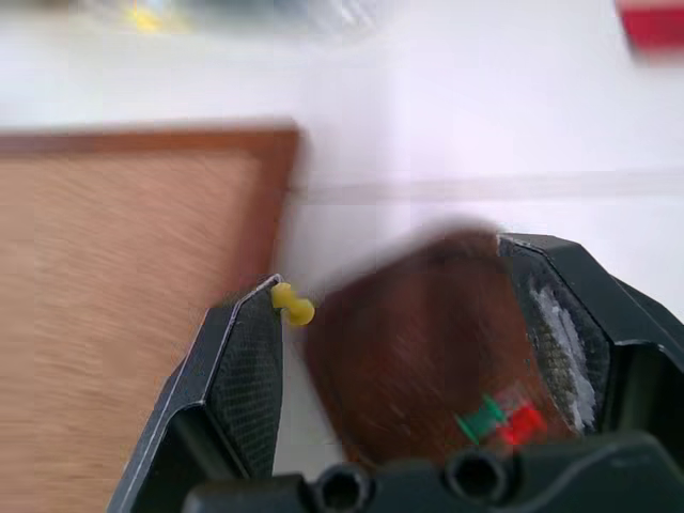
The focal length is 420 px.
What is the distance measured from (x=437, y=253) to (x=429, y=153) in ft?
0.189

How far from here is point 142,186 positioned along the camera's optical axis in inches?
7.22

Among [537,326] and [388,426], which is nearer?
[537,326]

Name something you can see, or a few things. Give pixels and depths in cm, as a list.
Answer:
- yellow pushpin [292,304]: 10.2 cm

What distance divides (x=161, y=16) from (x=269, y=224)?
18.7cm

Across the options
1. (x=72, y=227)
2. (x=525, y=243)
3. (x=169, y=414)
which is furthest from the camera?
(x=72, y=227)

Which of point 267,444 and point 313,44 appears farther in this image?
point 313,44

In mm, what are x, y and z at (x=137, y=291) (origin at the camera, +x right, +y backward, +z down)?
(-74, -156, 13)

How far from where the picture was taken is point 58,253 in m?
0.169

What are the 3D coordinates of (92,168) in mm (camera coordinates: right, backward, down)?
(-113, -193, -41)

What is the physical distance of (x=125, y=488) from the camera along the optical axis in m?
0.055

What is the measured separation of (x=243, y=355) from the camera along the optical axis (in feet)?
0.244

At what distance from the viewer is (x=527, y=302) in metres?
0.083

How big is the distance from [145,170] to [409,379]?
0.145 meters

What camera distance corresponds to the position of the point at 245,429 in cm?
6.9

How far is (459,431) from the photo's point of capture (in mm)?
127

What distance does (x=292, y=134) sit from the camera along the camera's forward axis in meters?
0.199

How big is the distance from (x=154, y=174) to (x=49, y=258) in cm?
5.4
